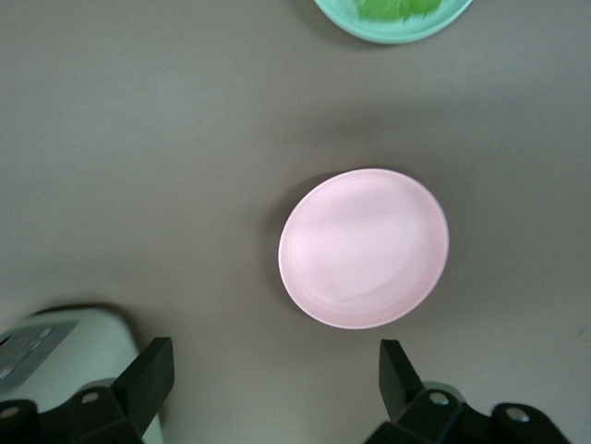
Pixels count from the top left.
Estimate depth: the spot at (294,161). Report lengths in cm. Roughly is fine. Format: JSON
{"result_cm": 40}
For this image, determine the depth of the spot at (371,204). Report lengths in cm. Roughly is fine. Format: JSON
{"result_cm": 42}
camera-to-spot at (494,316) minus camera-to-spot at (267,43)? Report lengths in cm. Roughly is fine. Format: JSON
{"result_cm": 13}
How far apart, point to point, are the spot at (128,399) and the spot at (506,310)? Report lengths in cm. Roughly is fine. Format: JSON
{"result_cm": 51}
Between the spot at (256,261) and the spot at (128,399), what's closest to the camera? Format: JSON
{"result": "spot at (128,399)"}
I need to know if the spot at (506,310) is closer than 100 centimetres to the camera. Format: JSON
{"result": true}
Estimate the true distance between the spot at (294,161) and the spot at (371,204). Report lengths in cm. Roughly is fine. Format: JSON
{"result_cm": 10}
